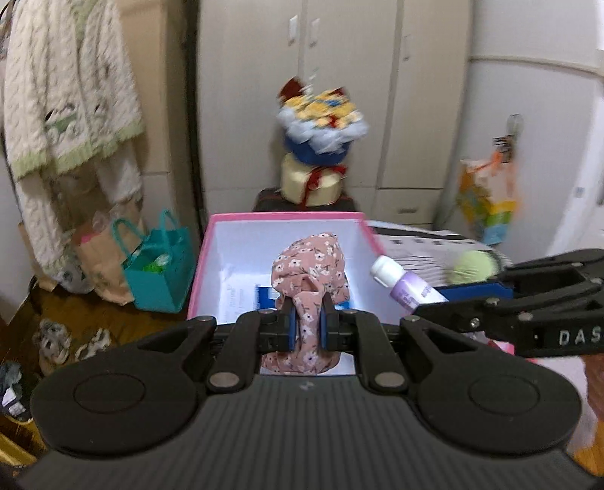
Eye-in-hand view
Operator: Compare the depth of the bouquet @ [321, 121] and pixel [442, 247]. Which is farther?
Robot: the bouquet @ [321, 121]
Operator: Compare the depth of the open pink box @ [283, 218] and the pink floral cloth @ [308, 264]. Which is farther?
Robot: the open pink box
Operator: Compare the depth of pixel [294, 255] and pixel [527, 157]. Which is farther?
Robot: pixel [527, 157]
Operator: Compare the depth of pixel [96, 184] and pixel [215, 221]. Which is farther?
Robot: pixel [96, 184]
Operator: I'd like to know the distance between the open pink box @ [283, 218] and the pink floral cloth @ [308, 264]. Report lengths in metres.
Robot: approximately 0.235 m
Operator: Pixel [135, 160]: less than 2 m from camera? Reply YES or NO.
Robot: YES
